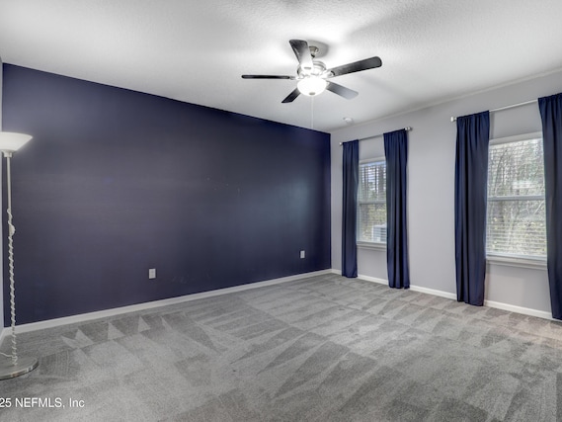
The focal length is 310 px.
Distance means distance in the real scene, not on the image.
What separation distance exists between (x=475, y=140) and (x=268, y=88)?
8.87 feet

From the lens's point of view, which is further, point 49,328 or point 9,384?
point 49,328

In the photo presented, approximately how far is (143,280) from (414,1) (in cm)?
399

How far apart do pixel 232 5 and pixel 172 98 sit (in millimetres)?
2167

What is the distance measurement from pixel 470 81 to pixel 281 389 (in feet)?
12.5

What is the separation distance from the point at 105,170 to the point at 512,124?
4874mm

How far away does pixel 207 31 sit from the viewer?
8.45ft

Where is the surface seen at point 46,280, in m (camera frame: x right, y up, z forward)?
(-2.47, -0.73, 3.33)

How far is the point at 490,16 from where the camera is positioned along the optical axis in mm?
2319

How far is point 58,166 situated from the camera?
3411 mm

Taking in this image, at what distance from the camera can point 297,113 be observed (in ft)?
15.6

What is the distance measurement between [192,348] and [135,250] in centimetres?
165

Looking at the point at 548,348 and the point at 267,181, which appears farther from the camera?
the point at 267,181

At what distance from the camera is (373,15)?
7.68ft

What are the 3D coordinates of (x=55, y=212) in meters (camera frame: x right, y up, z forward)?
(-2.42, -0.02, 3.38)

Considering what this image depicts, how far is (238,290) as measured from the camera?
4.69m

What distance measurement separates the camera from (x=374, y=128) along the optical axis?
16.8ft

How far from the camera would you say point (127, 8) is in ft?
7.57

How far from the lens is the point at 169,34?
2622 mm

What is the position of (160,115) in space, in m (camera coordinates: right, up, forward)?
(-1.57, 1.25, 4.06)

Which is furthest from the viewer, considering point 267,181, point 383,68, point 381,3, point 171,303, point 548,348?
point 267,181

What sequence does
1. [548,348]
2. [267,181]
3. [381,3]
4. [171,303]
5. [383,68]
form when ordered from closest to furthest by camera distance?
[381,3]
[548,348]
[383,68]
[171,303]
[267,181]

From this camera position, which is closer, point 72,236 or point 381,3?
point 381,3
